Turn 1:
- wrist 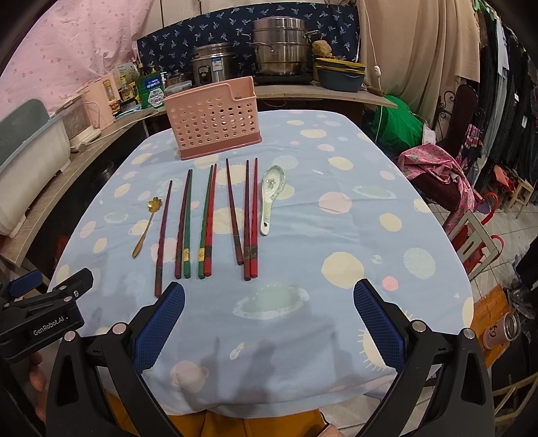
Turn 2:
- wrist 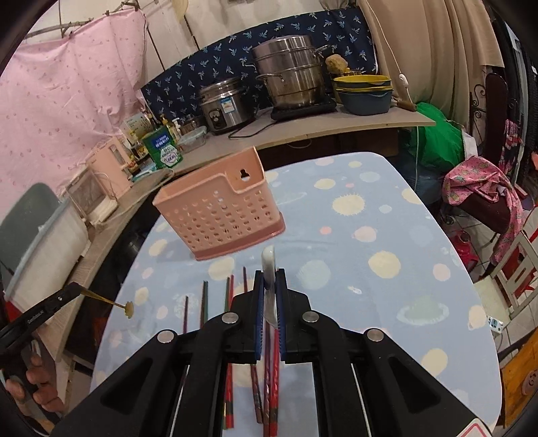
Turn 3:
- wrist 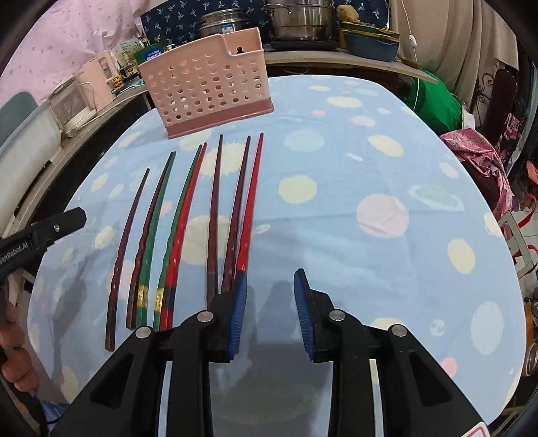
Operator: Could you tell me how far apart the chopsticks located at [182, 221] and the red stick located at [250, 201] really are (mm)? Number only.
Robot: 66
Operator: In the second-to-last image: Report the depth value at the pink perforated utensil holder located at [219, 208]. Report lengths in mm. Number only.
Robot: 317
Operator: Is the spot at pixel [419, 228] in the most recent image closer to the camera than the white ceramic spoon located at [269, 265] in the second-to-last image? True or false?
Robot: False
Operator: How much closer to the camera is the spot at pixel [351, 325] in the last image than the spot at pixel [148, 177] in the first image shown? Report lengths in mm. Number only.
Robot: 317
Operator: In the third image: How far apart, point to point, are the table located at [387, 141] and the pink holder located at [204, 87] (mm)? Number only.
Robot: 261
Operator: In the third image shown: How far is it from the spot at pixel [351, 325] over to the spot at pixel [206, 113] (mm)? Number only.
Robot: 324
